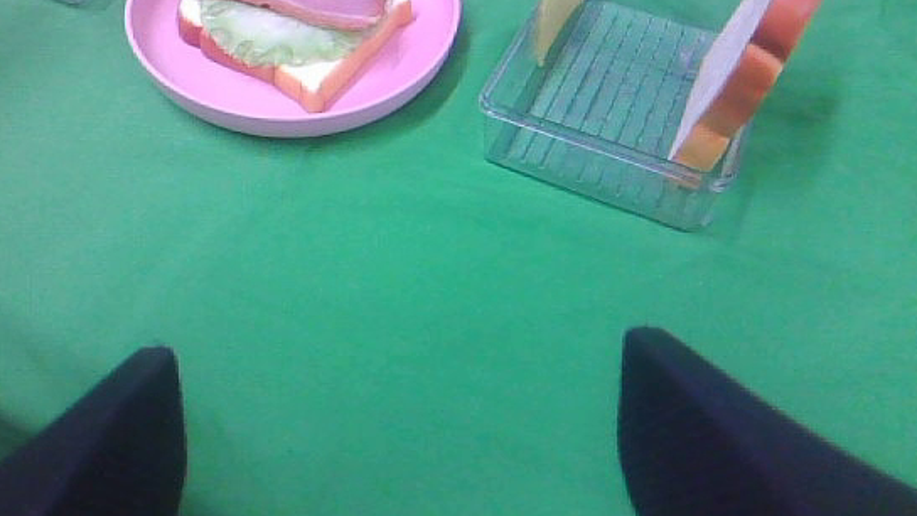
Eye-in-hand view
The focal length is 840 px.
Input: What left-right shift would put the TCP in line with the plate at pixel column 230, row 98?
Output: 0.087m to the left, roughly.
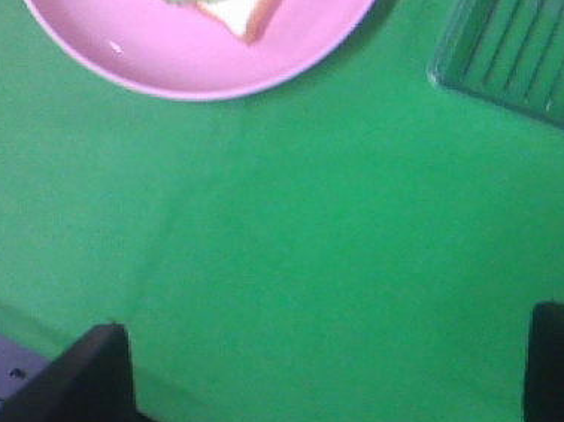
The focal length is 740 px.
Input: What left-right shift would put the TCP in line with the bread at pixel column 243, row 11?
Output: 0.031m to the left, roughly.
